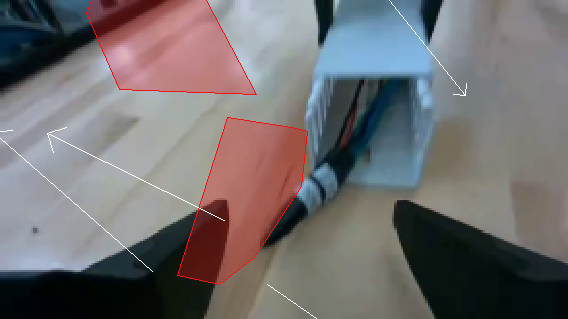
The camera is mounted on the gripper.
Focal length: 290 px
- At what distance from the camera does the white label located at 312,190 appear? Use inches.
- Approx. 5.8 inches.
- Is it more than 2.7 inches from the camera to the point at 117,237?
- Yes.
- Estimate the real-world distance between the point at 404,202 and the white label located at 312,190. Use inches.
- Approx. 2.1 inches.
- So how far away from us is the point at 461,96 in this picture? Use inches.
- Approx. 9.0 inches.
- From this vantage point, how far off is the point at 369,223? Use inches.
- Approx. 6.2 inches.
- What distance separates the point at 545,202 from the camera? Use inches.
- Approx. 6.1 inches.
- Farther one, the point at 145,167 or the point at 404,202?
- The point at 145,167.
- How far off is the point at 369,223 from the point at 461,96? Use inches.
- Approx. 5.8 inches.
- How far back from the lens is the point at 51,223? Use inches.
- Approx. 7.2 inches.
